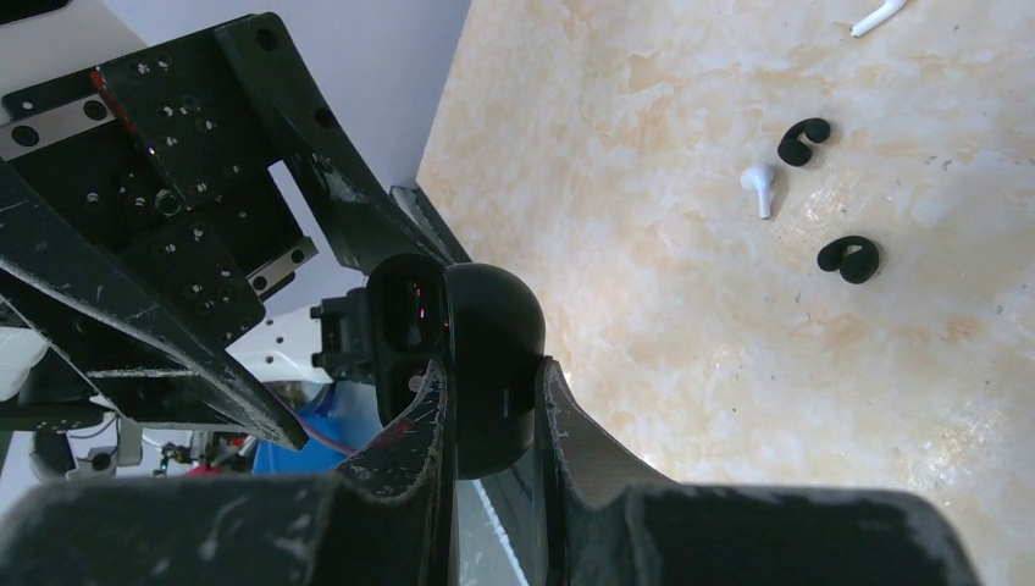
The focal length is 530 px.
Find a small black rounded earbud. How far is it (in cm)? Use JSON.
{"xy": [857, 263], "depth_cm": 25.5}
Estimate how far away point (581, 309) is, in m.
0.432
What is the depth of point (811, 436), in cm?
27.7
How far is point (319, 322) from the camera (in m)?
0.488
